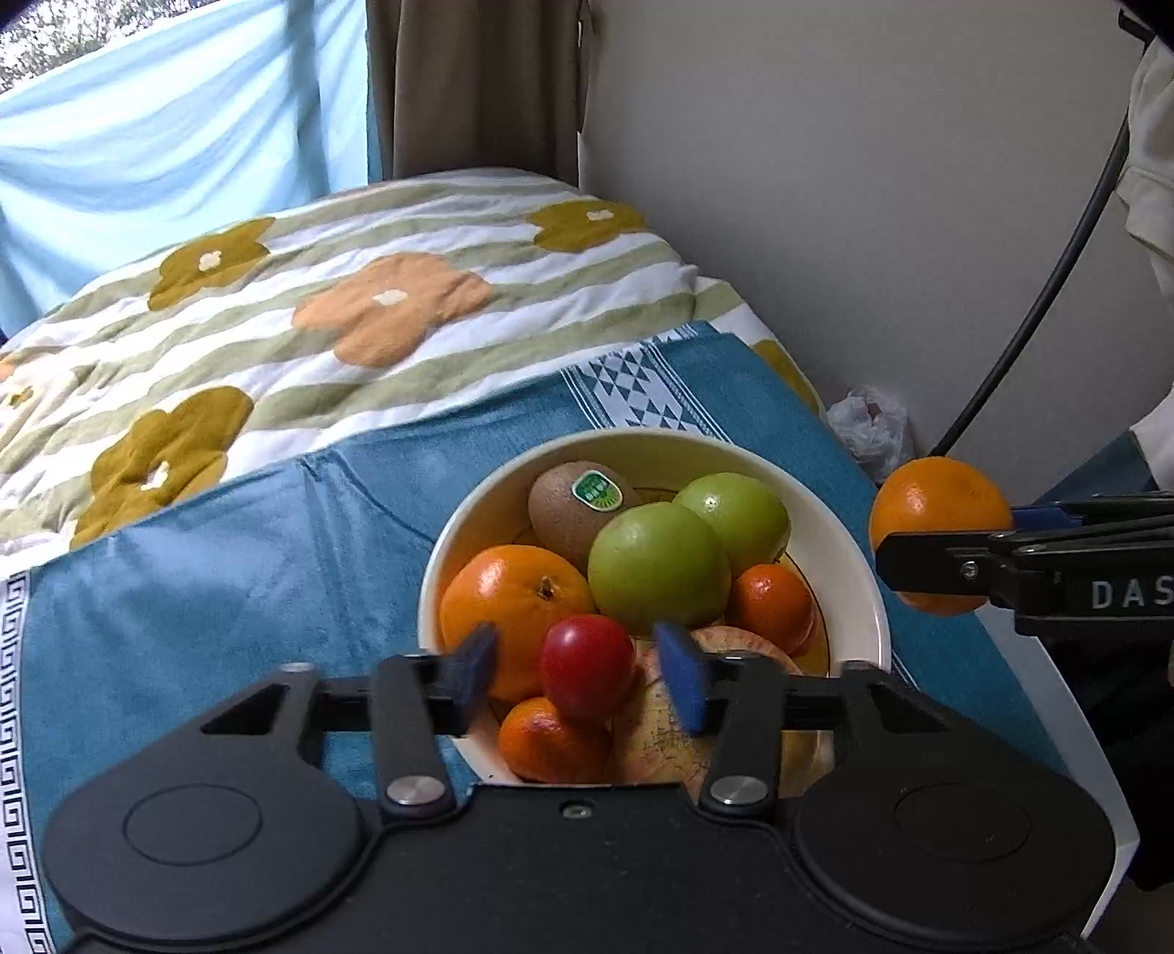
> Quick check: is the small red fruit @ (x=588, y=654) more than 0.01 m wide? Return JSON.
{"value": true}
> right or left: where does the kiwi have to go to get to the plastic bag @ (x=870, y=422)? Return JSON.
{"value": "right"}
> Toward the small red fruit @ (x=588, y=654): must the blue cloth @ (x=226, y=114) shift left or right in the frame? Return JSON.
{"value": "right"}
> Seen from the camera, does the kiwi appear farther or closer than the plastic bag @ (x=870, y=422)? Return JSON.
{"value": "closer"}
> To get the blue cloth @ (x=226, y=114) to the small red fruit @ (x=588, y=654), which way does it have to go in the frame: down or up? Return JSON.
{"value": "down"}
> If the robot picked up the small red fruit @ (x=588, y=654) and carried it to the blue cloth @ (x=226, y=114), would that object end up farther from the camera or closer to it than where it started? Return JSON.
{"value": "farther"}
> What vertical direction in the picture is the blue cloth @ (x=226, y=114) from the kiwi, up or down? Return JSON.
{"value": "up"}
